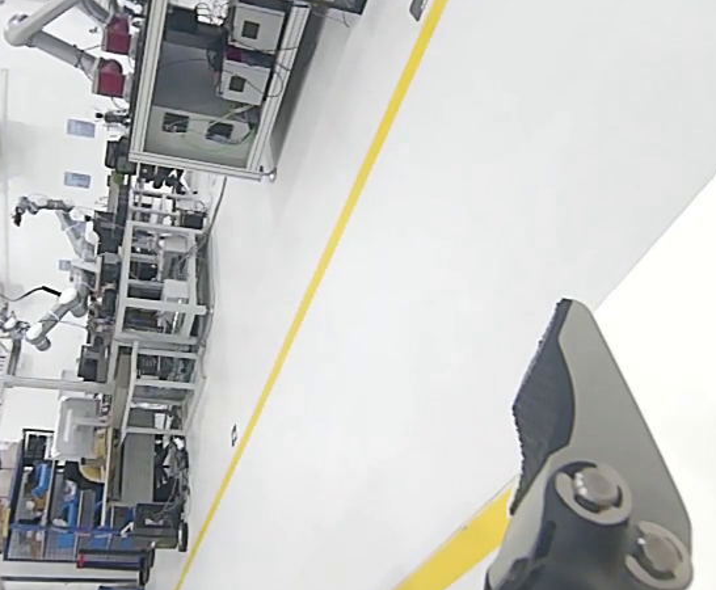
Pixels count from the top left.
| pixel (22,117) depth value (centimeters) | 827.2 |
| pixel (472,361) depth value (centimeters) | 178.5 |
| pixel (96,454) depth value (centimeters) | 549.5 |
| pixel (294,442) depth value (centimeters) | 296.1 |
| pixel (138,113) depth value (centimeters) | 343.1 |
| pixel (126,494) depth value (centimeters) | 520.0 |
